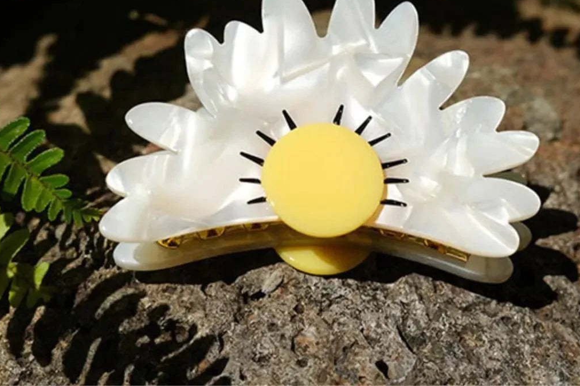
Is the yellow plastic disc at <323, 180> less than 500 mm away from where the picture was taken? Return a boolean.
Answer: true
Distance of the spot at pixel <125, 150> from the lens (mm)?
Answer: 333 mm
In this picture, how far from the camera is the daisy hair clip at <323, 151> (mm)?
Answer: 286 mm
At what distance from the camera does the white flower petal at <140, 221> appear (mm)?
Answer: 280 mm
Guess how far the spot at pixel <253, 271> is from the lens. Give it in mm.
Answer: 303 mm
